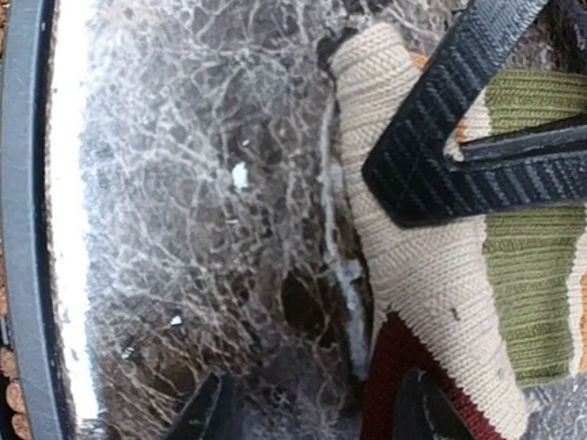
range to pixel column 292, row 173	3.9 inches
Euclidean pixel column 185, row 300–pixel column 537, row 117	3.5 inches
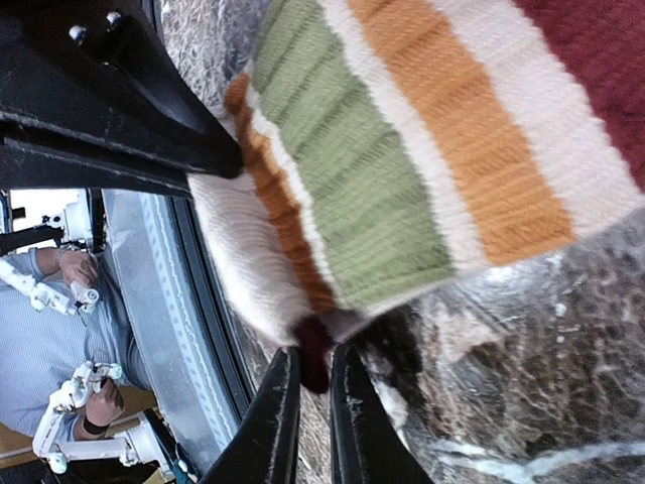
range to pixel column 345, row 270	3.1 inches
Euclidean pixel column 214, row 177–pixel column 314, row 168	1.4 inches
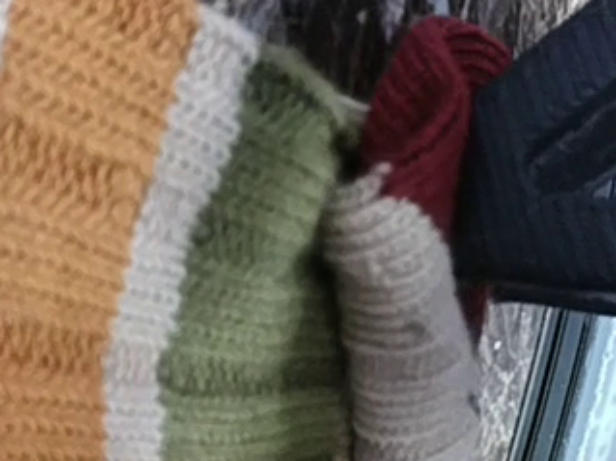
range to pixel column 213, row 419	2.4 inches
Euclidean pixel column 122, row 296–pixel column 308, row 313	0.9 inches
